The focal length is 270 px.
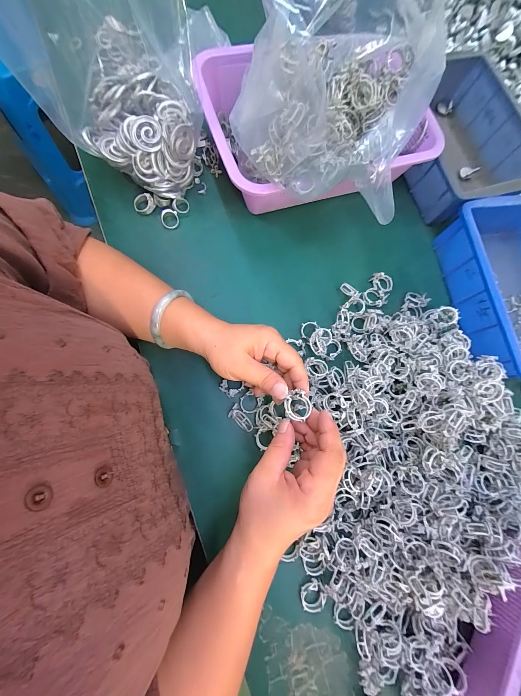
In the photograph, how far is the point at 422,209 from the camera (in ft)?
1.382

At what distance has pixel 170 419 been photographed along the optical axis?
0.318m

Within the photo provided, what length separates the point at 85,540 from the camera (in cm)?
15.6

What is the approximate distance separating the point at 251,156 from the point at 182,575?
15.19 inches

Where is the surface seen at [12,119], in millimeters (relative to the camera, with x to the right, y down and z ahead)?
(-731, -672, 784)

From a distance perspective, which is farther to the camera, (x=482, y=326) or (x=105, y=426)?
(x=482, y=326)

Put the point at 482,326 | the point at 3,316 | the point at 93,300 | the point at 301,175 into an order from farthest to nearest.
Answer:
1. the point at 482,326
2. the point at 301,175
3. the point at 93,300
4. the point at 3,316

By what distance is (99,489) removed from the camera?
174 mm

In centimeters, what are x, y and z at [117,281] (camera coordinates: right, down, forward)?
(-15.1, -7.0, 28.1)

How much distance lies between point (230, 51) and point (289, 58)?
6.55 inches

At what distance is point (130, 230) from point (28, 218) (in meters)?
0.149

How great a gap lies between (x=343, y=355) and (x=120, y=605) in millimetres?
316

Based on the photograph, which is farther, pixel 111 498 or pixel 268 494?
pixel 268 494

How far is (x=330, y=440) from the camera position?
0.213 m

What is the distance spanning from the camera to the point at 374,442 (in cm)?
29.7

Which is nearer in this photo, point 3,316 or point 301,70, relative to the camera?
point 3,316

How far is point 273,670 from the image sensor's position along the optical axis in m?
0.275

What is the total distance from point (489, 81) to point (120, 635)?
779mm

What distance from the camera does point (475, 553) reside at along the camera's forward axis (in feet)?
0.876

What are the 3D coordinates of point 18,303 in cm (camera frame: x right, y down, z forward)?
(-16.1, -3.0, 17.7)

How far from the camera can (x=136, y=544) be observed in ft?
0.578

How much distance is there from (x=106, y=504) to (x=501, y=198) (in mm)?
563

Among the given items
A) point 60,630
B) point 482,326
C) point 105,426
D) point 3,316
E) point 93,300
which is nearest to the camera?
point 60,630
